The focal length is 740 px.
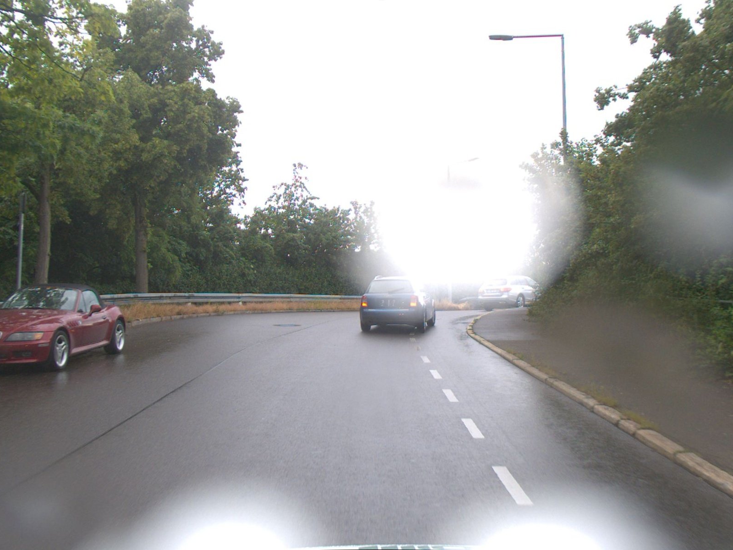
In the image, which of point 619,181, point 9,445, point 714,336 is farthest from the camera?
point 619,181

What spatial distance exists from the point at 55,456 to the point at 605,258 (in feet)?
39.0

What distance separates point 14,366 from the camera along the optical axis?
11.4 meters

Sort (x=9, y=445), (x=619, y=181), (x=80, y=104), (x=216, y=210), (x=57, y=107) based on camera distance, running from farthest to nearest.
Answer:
(x=216, y=210) → (x=80, y=104) → (x=57, y=107) → (x=619, y=181) → (x=9, y=445)

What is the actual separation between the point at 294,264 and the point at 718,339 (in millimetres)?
29271

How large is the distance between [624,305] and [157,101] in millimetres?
14911

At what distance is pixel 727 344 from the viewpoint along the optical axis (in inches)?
394

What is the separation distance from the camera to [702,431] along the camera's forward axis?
6742 millimetres

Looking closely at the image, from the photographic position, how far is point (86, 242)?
86.3 ft

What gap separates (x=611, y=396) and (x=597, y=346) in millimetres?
6463

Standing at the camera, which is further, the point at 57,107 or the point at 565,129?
the point at 565,129

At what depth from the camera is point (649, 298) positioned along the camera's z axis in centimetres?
1351

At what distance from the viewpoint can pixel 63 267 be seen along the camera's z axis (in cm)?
2667

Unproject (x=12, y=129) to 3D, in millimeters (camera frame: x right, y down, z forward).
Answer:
(-6835, -2674, 14383)

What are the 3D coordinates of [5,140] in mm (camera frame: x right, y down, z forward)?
(-6832, -2432, 14094)

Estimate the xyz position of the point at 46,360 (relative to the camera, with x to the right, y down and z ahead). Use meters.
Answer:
(-4.88, 1.23, 11.35)

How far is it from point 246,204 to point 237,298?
396 inches

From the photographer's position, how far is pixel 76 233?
26.7 m

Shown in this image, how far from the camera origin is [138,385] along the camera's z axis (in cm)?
1010

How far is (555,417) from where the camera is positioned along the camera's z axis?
7940 mm

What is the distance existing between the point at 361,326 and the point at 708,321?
9.93 metres

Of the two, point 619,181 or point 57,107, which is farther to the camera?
point 57,107
